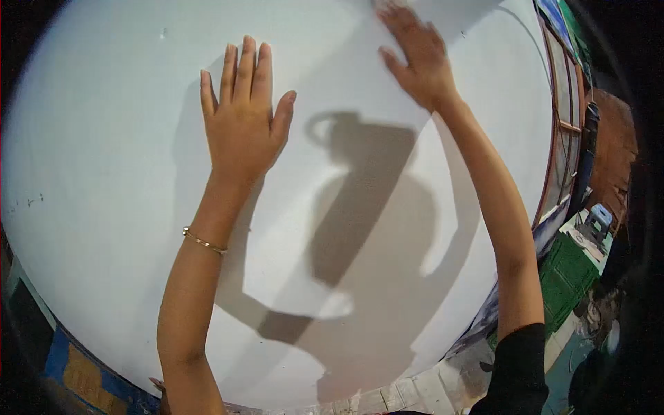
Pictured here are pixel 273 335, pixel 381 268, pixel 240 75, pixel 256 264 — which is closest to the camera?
pixel 240 75

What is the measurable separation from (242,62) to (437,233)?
42.1 cm

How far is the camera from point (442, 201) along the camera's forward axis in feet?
1.093

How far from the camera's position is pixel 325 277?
1.197 ft

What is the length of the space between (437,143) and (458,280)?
43.1 centimetres

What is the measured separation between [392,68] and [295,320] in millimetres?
482

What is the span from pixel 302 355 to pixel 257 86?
2.083ft

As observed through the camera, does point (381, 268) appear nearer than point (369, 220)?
No

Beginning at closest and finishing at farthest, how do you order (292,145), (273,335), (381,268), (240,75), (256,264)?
1. (240,75)
2. (292,145)
3. (256,264)
4. (381,268)
5. (273,335)

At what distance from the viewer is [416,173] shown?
29.7 centimetres

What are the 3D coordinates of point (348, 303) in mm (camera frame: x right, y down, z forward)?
(60, 199, 419)

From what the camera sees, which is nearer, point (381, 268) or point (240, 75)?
point (240, 75)

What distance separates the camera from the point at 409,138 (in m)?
0.269

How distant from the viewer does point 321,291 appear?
379 mm

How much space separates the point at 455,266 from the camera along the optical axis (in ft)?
1.442

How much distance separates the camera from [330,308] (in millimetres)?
417

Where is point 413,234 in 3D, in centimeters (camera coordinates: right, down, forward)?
(16.8, 4.4, 35.5)

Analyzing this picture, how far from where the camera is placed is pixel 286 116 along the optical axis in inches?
8.65

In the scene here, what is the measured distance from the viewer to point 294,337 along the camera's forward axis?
45.0cm

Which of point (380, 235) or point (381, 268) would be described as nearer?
point (380, 235)

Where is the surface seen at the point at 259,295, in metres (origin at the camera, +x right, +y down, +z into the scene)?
(-0.110, 0.155, 0.351)

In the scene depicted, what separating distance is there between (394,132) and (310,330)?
0.451 meters

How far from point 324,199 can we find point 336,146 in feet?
0.240
